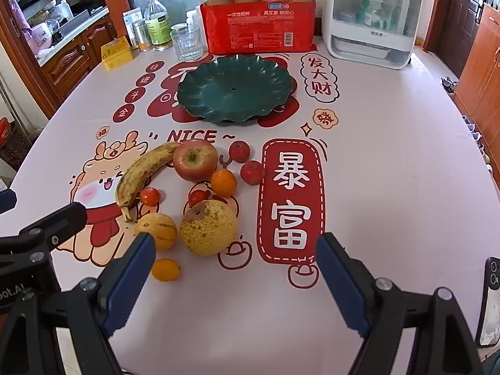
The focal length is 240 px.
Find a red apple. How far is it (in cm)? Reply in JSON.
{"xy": [196, 157], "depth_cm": 32.3}
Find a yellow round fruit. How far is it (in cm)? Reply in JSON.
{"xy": [159, 224], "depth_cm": 26.6}
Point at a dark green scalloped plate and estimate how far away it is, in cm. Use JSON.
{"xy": [239, 87], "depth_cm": 47.1}
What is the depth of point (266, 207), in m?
0.32
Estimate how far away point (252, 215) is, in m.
0.32
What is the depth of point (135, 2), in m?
0.62
